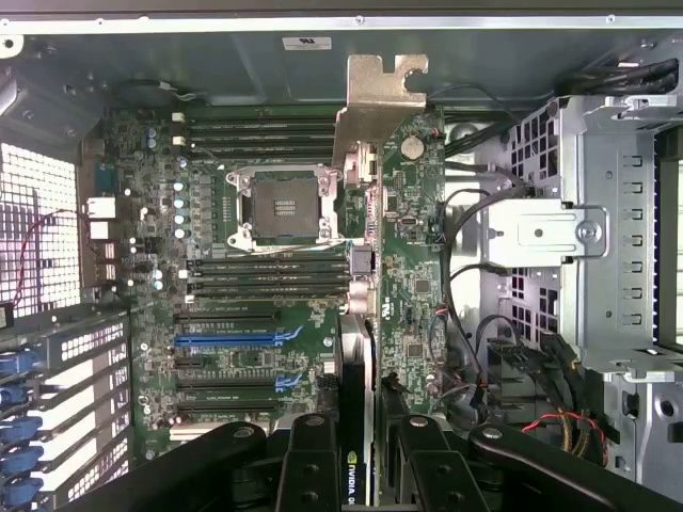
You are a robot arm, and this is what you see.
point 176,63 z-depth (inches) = 11.0
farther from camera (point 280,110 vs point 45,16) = point 280,110
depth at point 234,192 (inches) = 14.7
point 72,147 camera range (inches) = 12.7
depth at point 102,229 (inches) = 13.6
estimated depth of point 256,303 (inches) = 14.8
